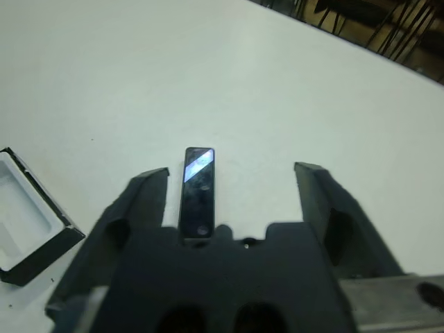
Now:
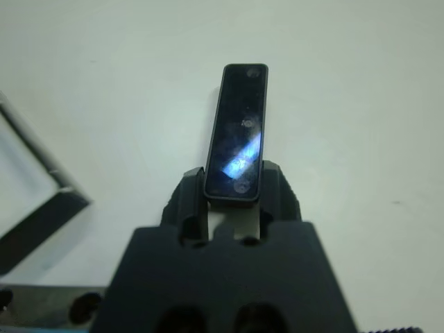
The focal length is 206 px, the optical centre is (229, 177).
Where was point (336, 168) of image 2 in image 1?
[269, 206]
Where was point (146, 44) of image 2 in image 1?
[140, 124]
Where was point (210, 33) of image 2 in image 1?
[186, 114]
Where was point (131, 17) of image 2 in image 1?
[132, 105]
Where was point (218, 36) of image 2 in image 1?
[192, 115]
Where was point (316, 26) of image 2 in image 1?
[264, 103]
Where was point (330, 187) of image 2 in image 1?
[264, 220]
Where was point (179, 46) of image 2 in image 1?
[163, 124]
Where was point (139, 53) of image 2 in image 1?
[135, 131]
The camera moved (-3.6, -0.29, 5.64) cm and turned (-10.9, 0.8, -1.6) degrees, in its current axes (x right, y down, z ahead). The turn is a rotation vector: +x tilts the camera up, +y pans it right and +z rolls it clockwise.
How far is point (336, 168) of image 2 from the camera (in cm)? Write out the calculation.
Same point in image 1: (269, 206)
Lens distortion: small
With the camera's turn undone = (269, 206) rotated by (10.9, -0.8, 1.6) degrees = (265, 168)
Disparity in x = 265 - 336 = -71 px
Pixels from centre = 265 - 229 = 36 px
Depth = (focal length * move right - pixels from centre * move ahead) / disparity = (206 * (-3.6) - 36 * 5.64) / (-71) = (-741.6 - 203.04) / (-71) = -944.64 / (-71) = 13.3 cm
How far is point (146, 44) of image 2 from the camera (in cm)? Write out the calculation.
Same point in image 1: (140, 124)
Lens distortion: small
With the camera's turn undone = (140, 124) rotated by (10.9, -0.8, 1.6) degrees = (132, 76)
Disparity in y = 76 - 44 = 32 px
Pixels from centre = 76 - 177 = -101 px
Depth = (focal length * move down - pixels from centre * move ahead) / disparity = (206 * (-0.29) - (-101) * 5.64) / 32 = (-59.74 - (-569.64)) / 32 = 509.9 / 32 = 15.9 cm
